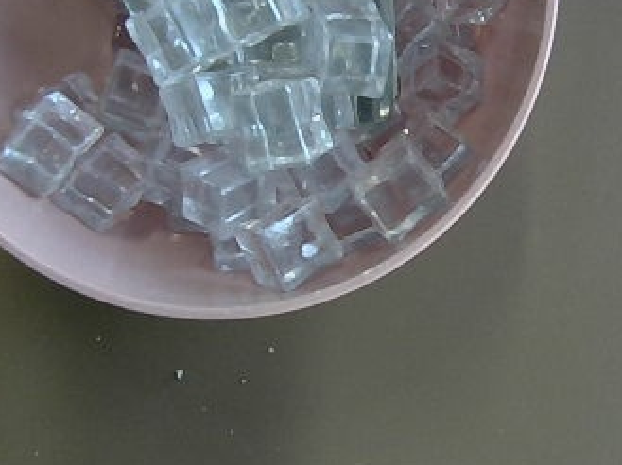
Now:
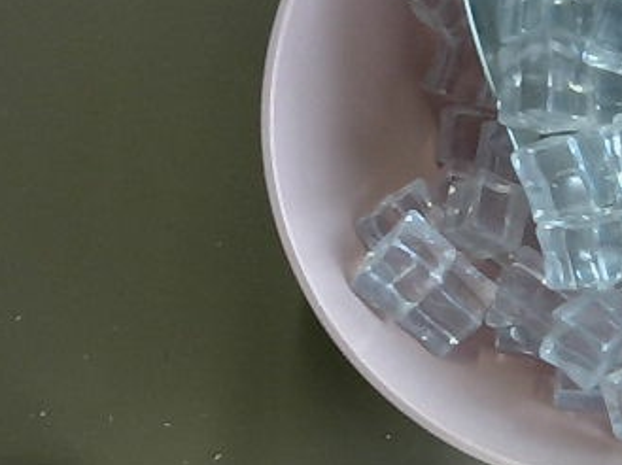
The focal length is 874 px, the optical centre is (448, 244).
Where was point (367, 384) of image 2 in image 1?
[75, 290]
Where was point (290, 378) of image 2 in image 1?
out of view
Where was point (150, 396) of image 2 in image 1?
out of view
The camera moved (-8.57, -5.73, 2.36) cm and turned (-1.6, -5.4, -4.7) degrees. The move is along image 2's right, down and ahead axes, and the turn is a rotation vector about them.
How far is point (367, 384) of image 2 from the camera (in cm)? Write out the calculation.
Same point in image 1: (75, 290)
Lens distortion: small
Without the rotation = (75, 290) rotated by (1.6, 5.4, 4.7) degrees = (168, 238)
Disparity in x = 168 - 367 = -199 px
Pixels from centre = 168 - 448 = -280 px
Depth = (focal length · move right - pixels from centre · move ahead) / disparity = (874 · (-8.57) - (-280) · 2.36) / (-199) = (-7490.18 - (-660.8)) / (-199) = -6829.38 / (-199) = 34.3 cm
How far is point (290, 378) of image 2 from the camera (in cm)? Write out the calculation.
Same point in image 1: out of view, so can't triangulate
Estimated depth ≈ 34.4 cm
